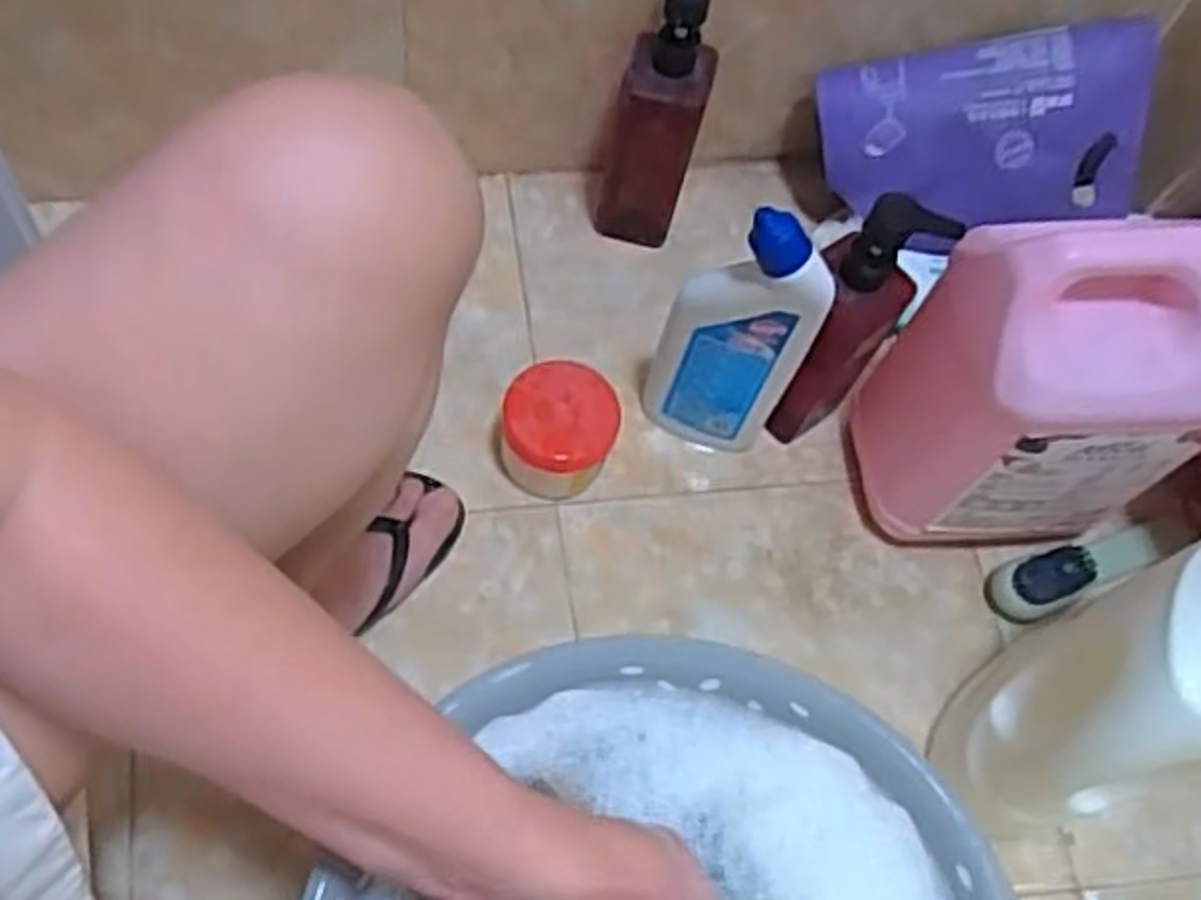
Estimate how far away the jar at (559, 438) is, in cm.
69.5
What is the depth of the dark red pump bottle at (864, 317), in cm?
65.2
